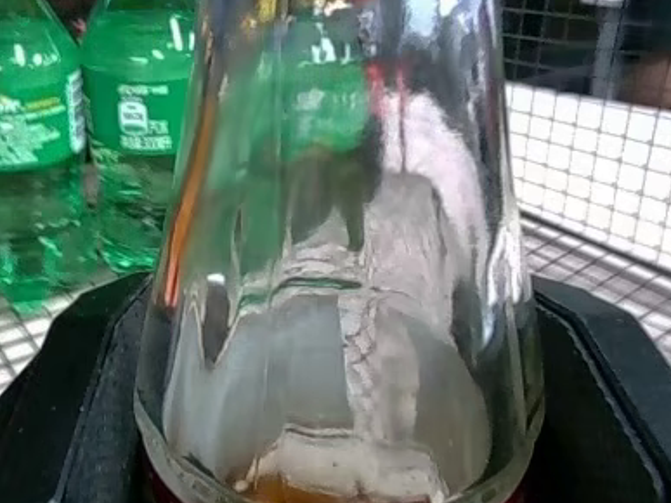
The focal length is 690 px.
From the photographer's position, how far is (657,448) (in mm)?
64

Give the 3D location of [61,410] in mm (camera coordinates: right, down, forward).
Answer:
(-26, 15, 64)

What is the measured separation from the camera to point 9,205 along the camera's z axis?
26.3cm

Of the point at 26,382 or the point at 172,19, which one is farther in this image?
the point at 172,19

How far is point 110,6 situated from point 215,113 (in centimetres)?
22.4

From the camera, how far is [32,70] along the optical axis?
0.25 meters

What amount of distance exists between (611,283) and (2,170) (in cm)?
26.9

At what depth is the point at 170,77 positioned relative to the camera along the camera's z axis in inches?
10.54

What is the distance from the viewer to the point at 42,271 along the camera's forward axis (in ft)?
0.94

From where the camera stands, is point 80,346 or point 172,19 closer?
point 80,346

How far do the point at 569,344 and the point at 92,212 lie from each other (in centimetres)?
25.8

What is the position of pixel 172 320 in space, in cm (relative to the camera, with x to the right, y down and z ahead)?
(-1.7, 0.7, 7.2)

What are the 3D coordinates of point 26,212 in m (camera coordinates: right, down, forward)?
(-0.124, -0.016, 0.267)

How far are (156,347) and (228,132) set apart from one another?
25mm

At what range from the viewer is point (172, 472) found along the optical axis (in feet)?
0.23

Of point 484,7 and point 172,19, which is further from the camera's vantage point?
point 172,19

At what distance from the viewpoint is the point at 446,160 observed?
0.07 meters

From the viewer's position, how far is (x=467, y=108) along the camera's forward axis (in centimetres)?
7.2

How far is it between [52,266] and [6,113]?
72 millimetres

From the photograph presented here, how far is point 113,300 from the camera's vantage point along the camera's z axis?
79mm
